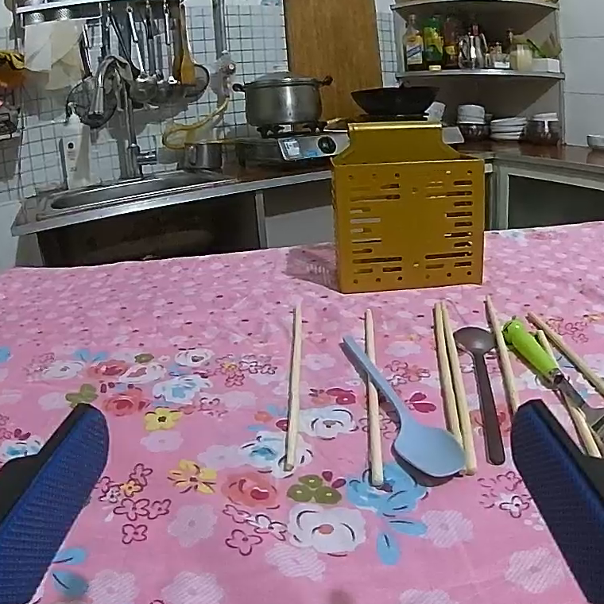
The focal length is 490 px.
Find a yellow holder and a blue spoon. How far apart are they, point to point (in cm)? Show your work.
Yellow holder: pixel (406, 195), depth ≈ 46.6 cm
Blue spoon: pixel (427, 451), depth ≈ 24.9 cm
Difference in the image plane ≈ 17.3 cm
Depth difference = 46.6 - 24.9 = 21.7 cm
Straight-line distance = sqrt(difference in the image plane^2 + depth difference^2) = sqrt(17.3^2 + 21.7^2) = 27.8 cm
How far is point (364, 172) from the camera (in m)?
0.46
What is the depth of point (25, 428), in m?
0.28
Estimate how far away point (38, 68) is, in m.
1.21
